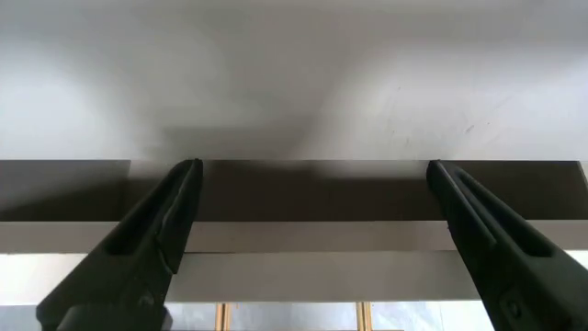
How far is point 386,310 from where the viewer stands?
0.574m
